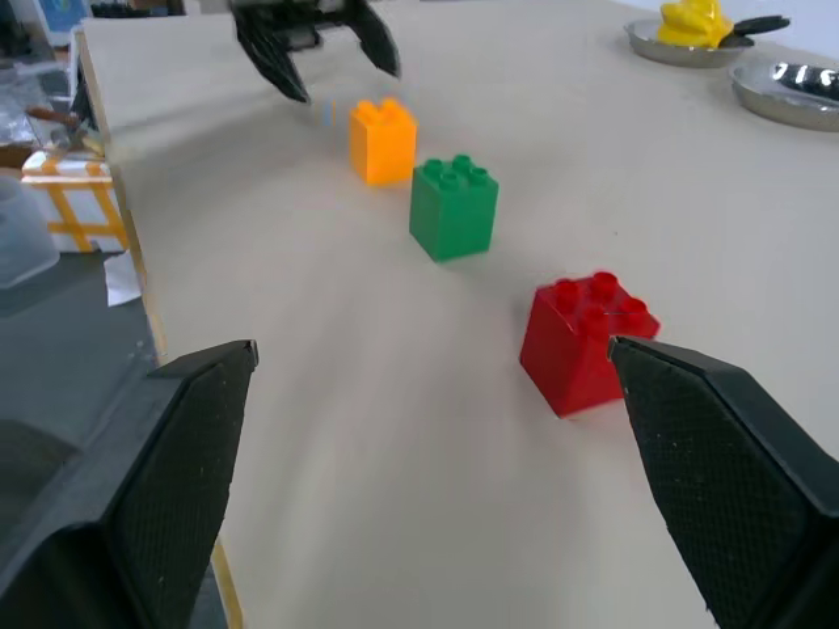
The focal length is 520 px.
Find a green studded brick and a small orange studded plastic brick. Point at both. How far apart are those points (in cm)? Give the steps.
Green studded brick: at (452, 193), depth ~ 23.8 cm
Small orange studded plastic brick: at (383, 131), depth ~ 29.8 cm
Gap in the image plane ~ 6.0 cm
Depth gap = 29.8 - 23.8 = 6.0 cm
Distance = sqrt(gap in the image plane**2 + depth gap**2) = sqrt(6.0**2 + 6.0**2) = 8.5 cm
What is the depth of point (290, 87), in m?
0.352
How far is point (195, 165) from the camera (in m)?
0.323
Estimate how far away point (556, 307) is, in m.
0.176
